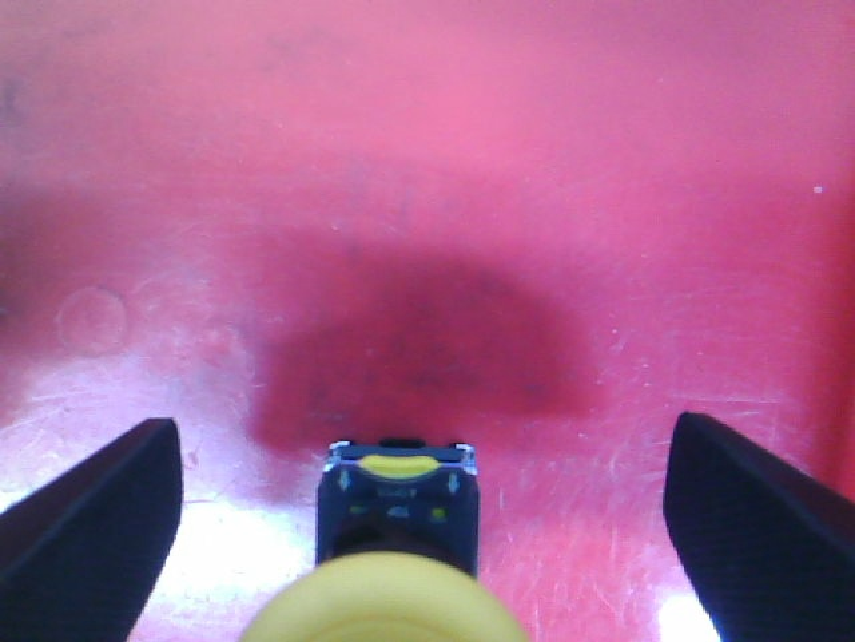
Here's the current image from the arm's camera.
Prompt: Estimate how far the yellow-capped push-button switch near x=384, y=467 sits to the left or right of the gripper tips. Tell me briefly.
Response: 0.3 in to the left, approximately.

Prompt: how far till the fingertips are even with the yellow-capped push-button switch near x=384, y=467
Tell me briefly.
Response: 0.3 in ahead.

